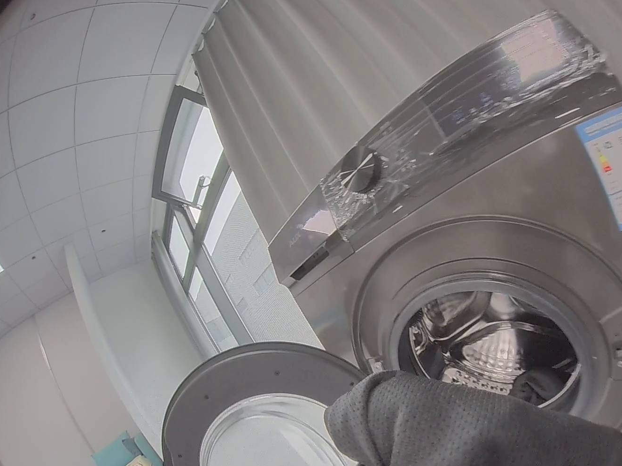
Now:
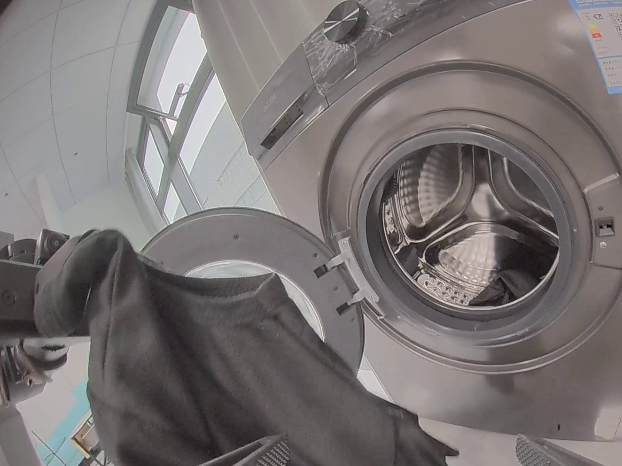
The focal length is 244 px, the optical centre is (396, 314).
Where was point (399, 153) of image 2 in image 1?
[424, 298]
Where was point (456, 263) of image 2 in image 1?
[480, 357]
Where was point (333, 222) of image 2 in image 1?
[365, 347]
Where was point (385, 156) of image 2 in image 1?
[412, 301]
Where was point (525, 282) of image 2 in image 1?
[551, 382]
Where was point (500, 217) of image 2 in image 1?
[517, 313]
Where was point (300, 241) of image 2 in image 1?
[337, 372]
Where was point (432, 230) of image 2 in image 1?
[455, 329]
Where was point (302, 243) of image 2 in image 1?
[339, 374]
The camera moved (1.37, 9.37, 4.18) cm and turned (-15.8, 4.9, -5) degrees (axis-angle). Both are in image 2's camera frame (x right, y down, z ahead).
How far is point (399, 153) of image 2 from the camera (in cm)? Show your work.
In image 1: (424, 298)
Lens distortion: too large to triangulate
Depth ~ 27.3 cm
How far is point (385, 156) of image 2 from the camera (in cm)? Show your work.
In image 1: (412, 301)
Lens distortion: too large to triangulate
Depth ~ 28.5 cm
